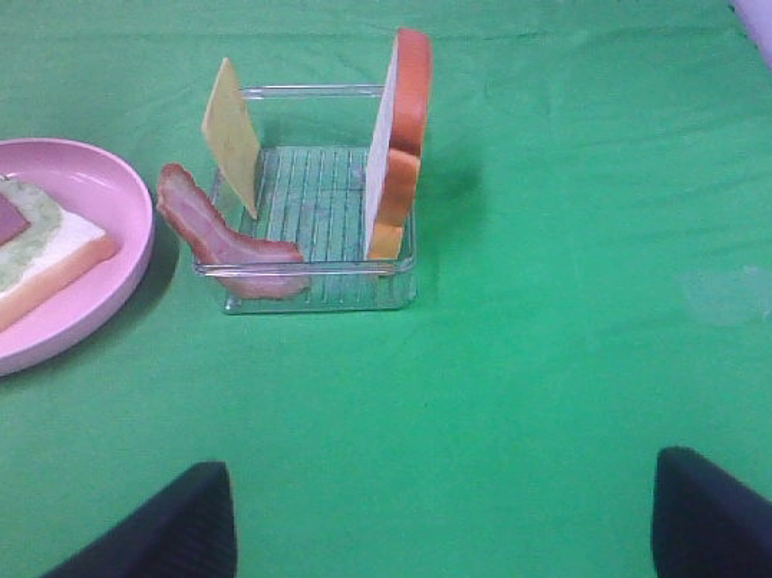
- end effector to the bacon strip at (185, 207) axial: 0.318 m
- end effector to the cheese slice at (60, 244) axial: 0.360 m
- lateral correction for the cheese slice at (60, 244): left
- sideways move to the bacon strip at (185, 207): left: 0.139 m
